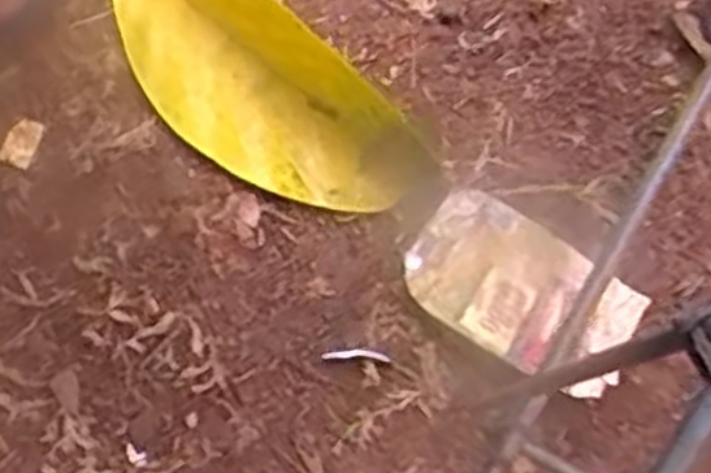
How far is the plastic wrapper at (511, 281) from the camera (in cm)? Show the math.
Edge pixels: (431, 214), (624, 342)
True span ≈ 10.8 cm
Apparent span = sqrt((624 - 431)^2 + (342 - 214)^2) = 232 px
Focal length ≈ 1040 px
Distance = focal length * true span / apparent span = 1040 * 10.8 / 232 = 48.4 cm
